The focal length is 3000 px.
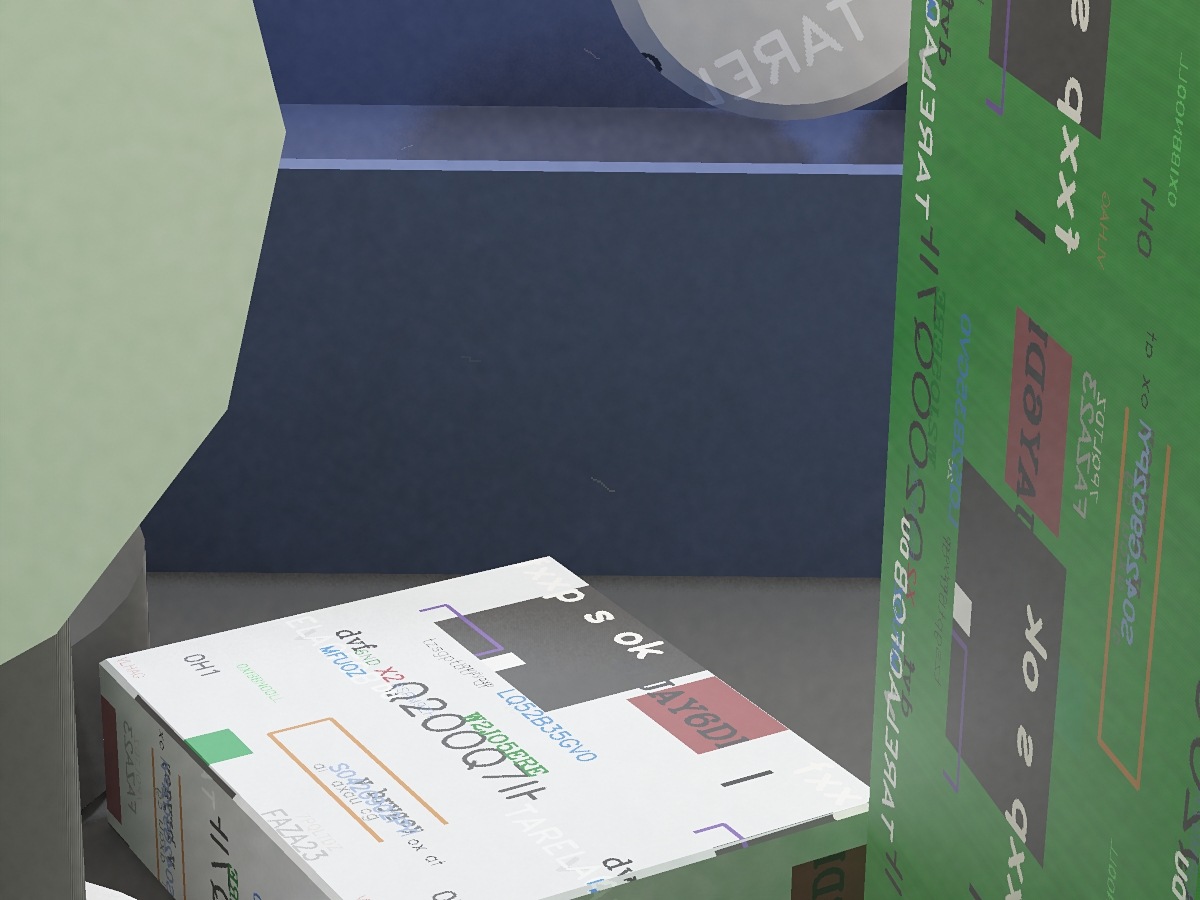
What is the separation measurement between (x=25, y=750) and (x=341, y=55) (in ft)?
1.751

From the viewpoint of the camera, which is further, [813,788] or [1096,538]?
[813,788]

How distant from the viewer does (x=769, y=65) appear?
0.662 metres

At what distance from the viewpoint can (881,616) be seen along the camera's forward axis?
0.376 metres

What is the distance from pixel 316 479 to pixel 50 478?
290mm

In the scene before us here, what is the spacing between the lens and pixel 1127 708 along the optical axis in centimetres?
30.0

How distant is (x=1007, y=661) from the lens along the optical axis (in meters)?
0.333

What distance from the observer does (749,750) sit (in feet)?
1.363

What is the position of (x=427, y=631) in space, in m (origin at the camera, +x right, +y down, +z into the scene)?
(-0.026, 0.027, 0.449)

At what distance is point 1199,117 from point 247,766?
18.6cm

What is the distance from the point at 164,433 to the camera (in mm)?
240

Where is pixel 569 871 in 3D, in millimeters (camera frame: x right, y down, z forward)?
(-4, 54, 384)

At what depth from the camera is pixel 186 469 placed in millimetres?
528

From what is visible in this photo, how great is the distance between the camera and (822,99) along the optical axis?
66.6 cm

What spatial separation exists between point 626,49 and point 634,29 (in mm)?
140

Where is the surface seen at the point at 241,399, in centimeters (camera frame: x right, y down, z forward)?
(-6.2, -0.9, 52.3)

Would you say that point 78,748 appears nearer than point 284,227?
Yes

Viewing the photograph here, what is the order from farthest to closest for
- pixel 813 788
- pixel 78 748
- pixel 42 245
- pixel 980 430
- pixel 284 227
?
pixel 284 227 → pixel 78 748 → pixel 813 788 → pixel 980 430 → pixel 42 245

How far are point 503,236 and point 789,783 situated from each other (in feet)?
0.457

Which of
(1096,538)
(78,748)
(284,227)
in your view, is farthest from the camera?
(284,227)

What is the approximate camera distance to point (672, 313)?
517mm

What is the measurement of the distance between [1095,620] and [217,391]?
10.8 cm
